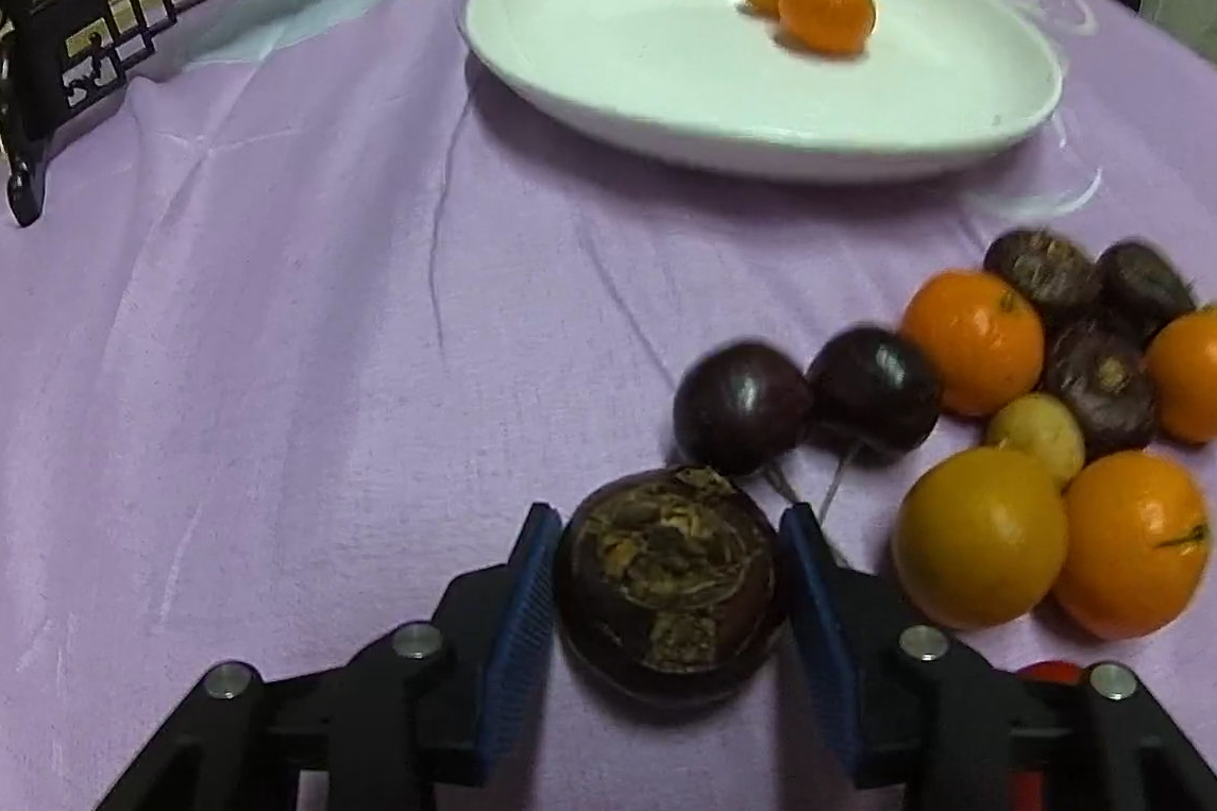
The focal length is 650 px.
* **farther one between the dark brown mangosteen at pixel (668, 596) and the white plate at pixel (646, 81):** The white plate
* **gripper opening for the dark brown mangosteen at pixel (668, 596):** 1.5 inches
